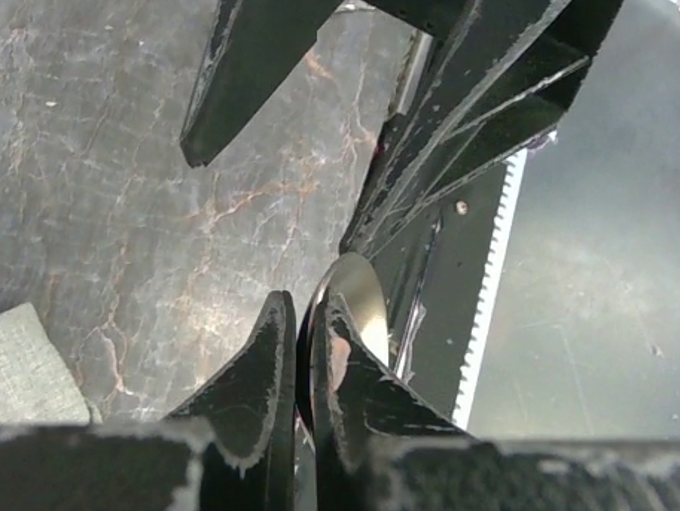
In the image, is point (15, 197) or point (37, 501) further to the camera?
point (15, 197)

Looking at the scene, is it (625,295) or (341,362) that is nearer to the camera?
(341,362)

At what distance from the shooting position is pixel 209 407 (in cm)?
8.3

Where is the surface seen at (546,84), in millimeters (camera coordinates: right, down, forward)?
(52, -43, 162)

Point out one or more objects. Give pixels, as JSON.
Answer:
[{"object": "spoon", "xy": [351, 301]}]

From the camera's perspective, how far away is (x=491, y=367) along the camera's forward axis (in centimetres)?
50.6

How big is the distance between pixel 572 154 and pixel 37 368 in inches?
18.99

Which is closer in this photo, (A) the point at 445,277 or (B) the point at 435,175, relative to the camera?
(B) the point at 435,175

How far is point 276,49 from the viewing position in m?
0.176

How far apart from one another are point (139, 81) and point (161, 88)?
0.016 m

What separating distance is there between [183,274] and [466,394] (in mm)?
228

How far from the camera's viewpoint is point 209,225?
17.24 inches

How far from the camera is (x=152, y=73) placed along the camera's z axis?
44.6 centimetres

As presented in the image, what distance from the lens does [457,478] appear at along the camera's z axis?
0.107 feet

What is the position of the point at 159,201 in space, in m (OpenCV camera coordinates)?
(-0.122, -0.036, 0.427)

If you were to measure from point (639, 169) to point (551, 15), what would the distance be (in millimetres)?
570

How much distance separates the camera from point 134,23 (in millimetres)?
448

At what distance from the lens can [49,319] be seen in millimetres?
382
